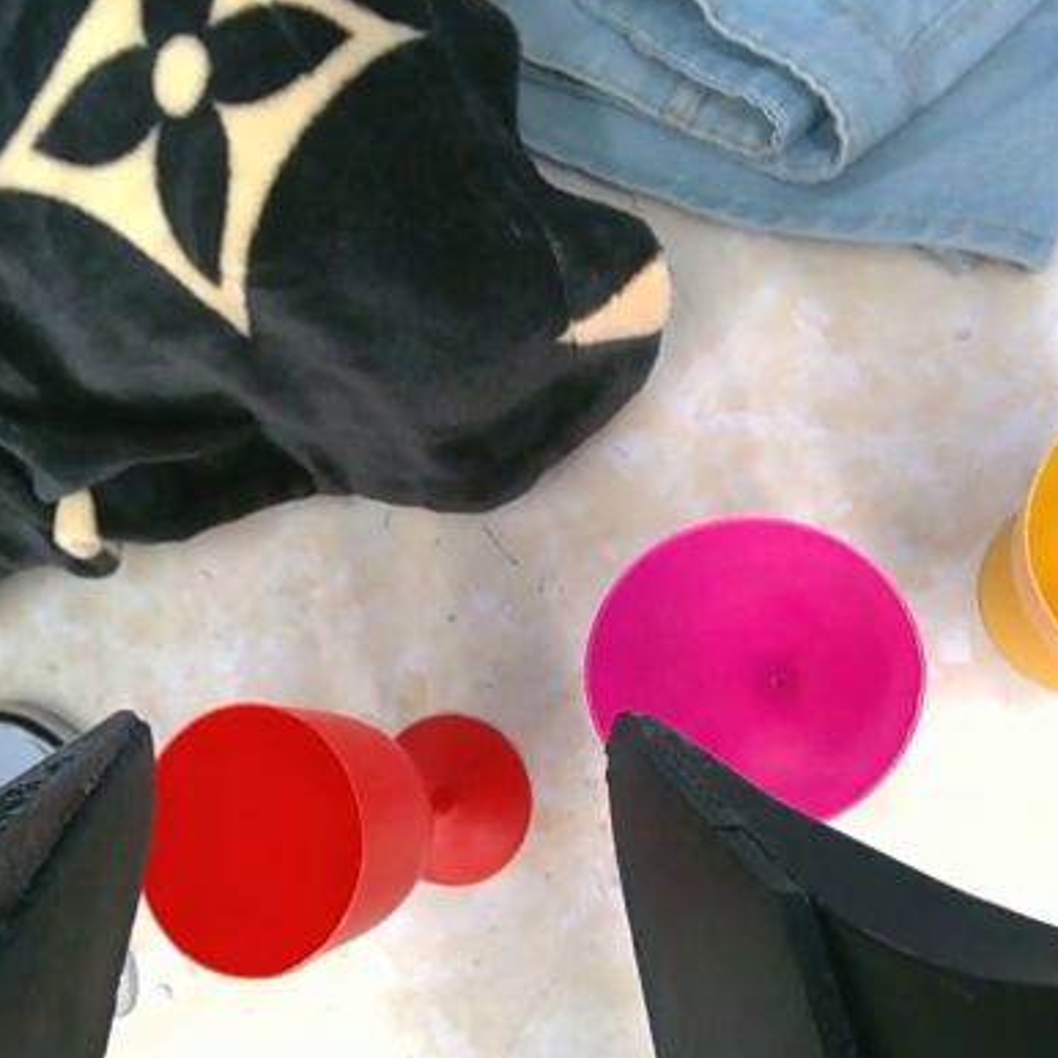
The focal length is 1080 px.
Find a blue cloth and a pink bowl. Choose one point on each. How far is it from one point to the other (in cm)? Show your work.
Blue cloth: at (911, 83), depth ≈ 40.6 cm
Pink bowl: at (752, 634), depth ≈ 28.2 cm
Gap across the image ≈ 22.8 cm
Depth gap = 40.6 - 28.2 = 12.4 cm
Straight-line distance = sqrt(gap across the image^2 + depth gap^2) = sqrt(22.8^2 + 12.4^2) = 26.0 cm
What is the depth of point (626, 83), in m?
0.448
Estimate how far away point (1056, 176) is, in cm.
38.9
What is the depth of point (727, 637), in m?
0.285
